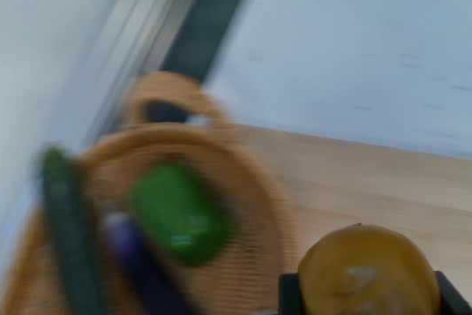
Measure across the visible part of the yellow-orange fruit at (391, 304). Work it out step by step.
Physical size ≈ 4.0 cm
Edge pixels: (305, 313), (440, 299)
Apparent size = √((440 − 305)² + (313 − 299)²) = 136 px
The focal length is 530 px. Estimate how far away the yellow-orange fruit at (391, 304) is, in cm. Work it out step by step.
Depth = focal length × physical size ÷ apparent size = 530 × 4.0 ÷ 136 = 15.6 cm
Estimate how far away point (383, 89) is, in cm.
50.8
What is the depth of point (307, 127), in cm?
52.2
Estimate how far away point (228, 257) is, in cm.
47.3
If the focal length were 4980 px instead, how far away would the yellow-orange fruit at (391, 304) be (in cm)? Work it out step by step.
Depth = focal length × physical size ÷ apparent size = 4980 × 4.0 ÷ 136 = 146.5 cm
